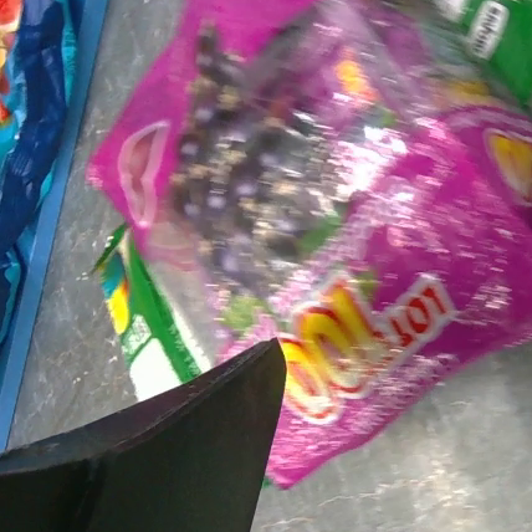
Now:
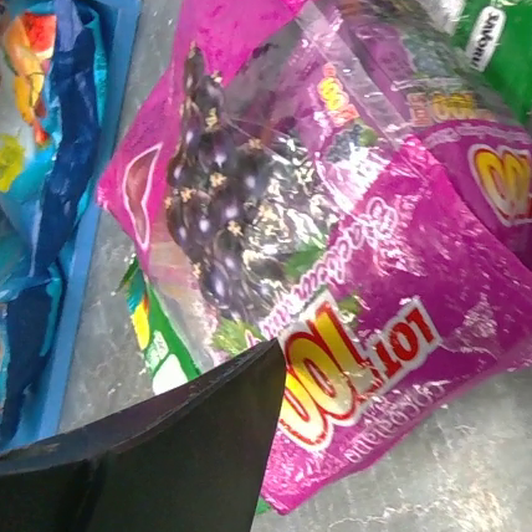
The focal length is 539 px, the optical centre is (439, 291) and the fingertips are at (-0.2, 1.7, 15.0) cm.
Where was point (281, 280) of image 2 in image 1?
[295, 256]
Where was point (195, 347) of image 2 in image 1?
[187, 329]
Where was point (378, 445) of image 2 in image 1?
[389, 416]
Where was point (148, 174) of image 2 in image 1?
[150, 151]
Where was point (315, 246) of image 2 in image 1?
[330, 223]
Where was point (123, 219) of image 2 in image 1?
[117, 197]
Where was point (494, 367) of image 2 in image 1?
[504, 338]
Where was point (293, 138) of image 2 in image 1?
[312, 117]
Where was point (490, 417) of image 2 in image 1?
[486, 392]
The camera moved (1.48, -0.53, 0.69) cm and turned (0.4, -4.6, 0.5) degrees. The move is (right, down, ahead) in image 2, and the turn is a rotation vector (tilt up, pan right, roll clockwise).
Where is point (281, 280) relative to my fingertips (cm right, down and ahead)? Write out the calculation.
Same point in image 1: (295, 256)
Lens distortion: small
Without the rotation = (295, 256) rotated by (-0.4, 4.6, -0.5) degrees = (340, 261)
Shift in x = 340 − 281 = 59 px
Pixels from centre = 340 − 439 = -99 px
Depth = (focal length × move right − pixels from centre × move ahead) / shift = (539 × 1.48 − (-99) × 0.69) / 59 = (797.72 − (-68.31)) / 59 = 866.03 / 59 = 14.7 cm
Right of the camera = (x − centre x) × depth / focal length = (281 − 439) × 14.7 / 539 = -4.3 cm
Down from the camera = (y − centre y) × depth / focal length = (280 − 291) × 14.7 / 539 = -0.3 cm
From the fingertips = (right, down, depth) − fingertips = (-4.3, -0.3, 14.7) − (-0.2, 1.7, 15.0) = (-4.1, -2.0, -0.3) cm
Is that point where the fingertips would close? maybe
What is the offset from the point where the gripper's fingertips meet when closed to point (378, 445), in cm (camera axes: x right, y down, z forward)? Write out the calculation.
Same point in image 1: (389, 416)
Lens distortion: small
Without the rotation = (389, 416) rotated by (-0.4, 4.6, -0.5) degrees = (433, 420)
Shift in x = 433 − 378 = 55 px
Pixels from centre = 433 − 439 = -6 px
Depth = (focal length × move right − pixels from centre × move ahead) / shift = (539 × 1.48 − (-6) × 0.69) / 55 = (797.72 − (-4.14)) / 55 = 801.86 / 55 = 14.6 cm
Right of the camera = (x − centre x) × depth / focal length = (378 − 439) × 14.6 / 539 = -1.7 cm
Down from the camera = (y − centre y) × depth / focal length = (445 − 291) × 14.6 / 539 = 4.2 cm
From the fingertips = (right, down, depth) − fingertips = (-1.7, 4.2, 14.6) − (-0.2, 1.7, 15.0) = (-1.5, 2.5, -0.4) cm
Is that point where the fingertips would close? maybe
